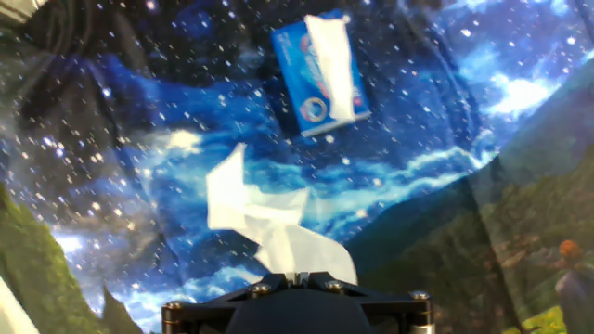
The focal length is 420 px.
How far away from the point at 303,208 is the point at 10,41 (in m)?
0.46

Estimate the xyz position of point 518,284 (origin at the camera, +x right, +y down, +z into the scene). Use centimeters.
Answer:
(29.5, 15.1, 56.9)

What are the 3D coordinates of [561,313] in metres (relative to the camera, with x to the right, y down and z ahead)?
(0.355, 0.190, 0.569)

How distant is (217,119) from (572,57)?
0.50 meters

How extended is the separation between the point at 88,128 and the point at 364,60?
1.263 ft

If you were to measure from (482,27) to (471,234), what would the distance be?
28.5cm

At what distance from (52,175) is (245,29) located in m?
0.33

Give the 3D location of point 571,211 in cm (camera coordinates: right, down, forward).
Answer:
(37.0, 5.2, 57.4)

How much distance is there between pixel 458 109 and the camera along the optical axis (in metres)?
0.58

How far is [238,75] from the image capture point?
57.3cm

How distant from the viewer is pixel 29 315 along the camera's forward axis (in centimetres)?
55.8

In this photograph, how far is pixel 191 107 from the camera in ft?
1.87

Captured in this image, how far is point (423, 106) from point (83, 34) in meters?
0.47

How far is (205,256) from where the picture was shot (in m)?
0.56

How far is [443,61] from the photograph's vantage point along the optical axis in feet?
1.90

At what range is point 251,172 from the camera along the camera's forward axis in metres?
0.57

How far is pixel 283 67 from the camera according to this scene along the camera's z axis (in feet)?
1.79

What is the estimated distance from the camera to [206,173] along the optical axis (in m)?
0.57
